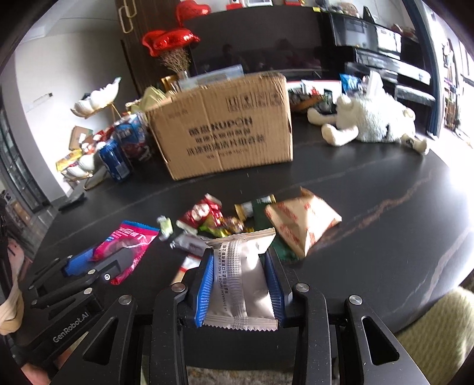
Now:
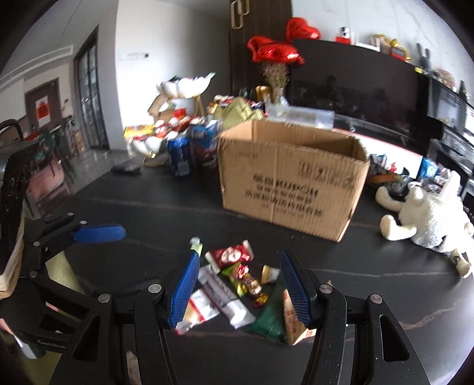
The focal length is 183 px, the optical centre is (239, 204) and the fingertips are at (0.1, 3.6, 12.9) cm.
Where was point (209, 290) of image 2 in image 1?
[197, 249]
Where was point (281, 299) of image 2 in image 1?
[267, 220]
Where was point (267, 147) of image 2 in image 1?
[192, 98]
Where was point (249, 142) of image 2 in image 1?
[175, 101]
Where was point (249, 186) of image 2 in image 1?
[189, 144]
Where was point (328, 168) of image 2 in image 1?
[252, 93]
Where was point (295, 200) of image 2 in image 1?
[235, 136]
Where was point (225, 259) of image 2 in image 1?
[197, 216]
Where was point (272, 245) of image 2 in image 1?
[233, 188]
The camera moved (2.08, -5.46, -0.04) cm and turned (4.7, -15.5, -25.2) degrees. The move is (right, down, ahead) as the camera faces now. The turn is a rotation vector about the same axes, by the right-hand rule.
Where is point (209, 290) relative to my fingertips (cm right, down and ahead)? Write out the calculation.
In image 1: (197, 249)
Lens distortion: too large to triangulate
Depth ≈ 21.2 cm
Right of the camera ≈ -3.8 cm
Down from the camera ≈ 11.0 cm
Offset = (right, down, depth) - fingertips = (-3.8, 11.0, 21.2) - (0.1, 3.6, 12.9) = (-3.9, 7.4, 8.3) cm
Is that point where the fingertips would close? no
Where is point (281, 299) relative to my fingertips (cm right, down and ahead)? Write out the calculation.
In image 1: (267, 220)
Lens distortion: too large to triangulate
Depth ≈ 19.6 cm
Right of the camera ≈ 5.0 cm
Down from the camera ≈ 11.5 cm
Offset = (right, down, depth) - fingertips = (5.0, 11.5, 19.6) - (0.1, 3.6, 12.9) = (4.9, 7.9, 6.7) cm
Is that point where the fingertips would close? no
